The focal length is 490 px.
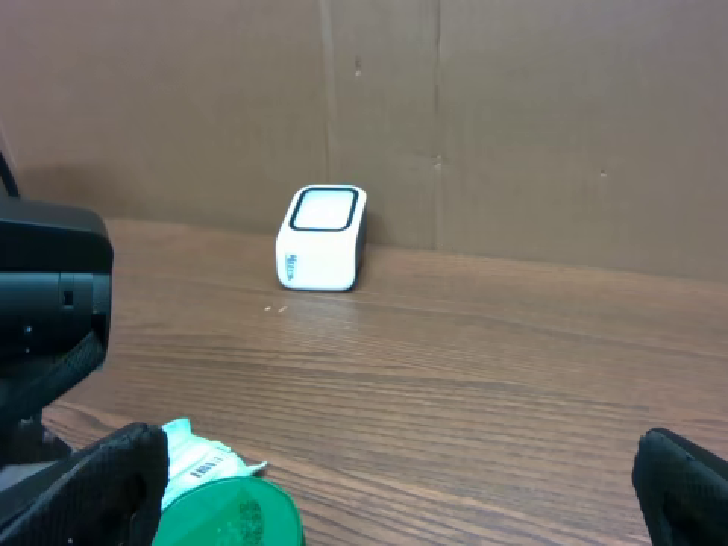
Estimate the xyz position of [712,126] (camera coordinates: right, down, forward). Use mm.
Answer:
(360, -152, 478)

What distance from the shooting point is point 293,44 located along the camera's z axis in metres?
0.614

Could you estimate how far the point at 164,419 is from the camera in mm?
383

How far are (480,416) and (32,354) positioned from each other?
28.0 centimetres

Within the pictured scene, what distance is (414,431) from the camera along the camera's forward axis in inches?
13.92

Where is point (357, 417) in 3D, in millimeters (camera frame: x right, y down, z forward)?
(-4, 109, 371)

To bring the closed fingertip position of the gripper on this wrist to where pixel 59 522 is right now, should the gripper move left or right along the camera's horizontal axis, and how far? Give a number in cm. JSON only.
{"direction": "left", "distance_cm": 4.9}

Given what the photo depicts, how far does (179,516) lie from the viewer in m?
0.207

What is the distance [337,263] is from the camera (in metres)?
0.537

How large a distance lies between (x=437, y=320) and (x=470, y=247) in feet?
0.588

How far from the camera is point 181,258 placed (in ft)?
2.187

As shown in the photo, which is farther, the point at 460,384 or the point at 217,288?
the point at 217,288

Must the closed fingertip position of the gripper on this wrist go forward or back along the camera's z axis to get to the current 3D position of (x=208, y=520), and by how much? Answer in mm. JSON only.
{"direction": "forward", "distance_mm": 109}

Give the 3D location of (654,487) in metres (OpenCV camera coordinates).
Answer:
(0.052, 0.039, 0.084)

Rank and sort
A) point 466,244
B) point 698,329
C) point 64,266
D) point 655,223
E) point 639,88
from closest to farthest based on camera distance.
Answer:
1. point 64,266
2. point 698,329
3. point 639,88
4. point 655,223
5. point 466,244

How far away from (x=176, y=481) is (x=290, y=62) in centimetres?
50.6

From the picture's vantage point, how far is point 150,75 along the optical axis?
2.348 feet

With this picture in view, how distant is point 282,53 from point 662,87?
441 millimetres

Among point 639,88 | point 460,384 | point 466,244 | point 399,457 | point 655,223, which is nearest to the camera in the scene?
point 399,457

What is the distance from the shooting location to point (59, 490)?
7.1 cm

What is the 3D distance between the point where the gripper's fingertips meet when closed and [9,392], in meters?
0.200

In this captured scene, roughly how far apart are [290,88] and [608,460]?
55.0 centimetres

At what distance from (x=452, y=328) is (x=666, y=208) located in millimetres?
288

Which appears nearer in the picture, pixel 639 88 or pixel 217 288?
pixel 639 88

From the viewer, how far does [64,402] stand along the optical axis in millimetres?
408

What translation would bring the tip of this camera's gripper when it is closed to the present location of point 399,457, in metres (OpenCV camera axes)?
(0.017, 0.091, 0.239)
